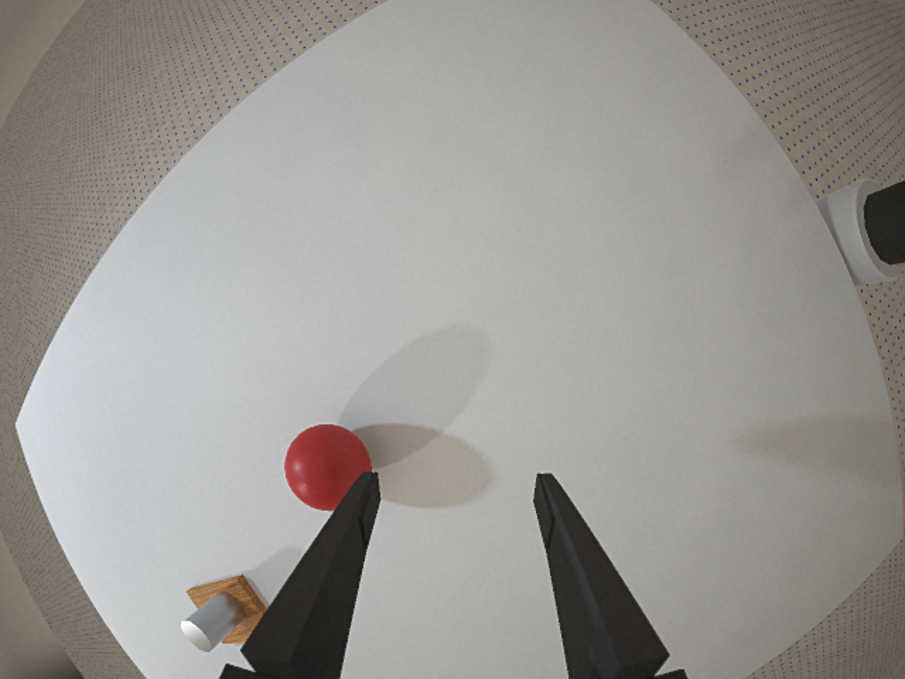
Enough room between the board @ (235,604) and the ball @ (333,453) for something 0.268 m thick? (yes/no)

no

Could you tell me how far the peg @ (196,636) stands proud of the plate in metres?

0.057 m

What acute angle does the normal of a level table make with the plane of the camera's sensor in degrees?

81 degrees

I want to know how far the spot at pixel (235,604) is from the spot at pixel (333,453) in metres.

0.229 m

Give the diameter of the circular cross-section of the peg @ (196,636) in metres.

0.036 m

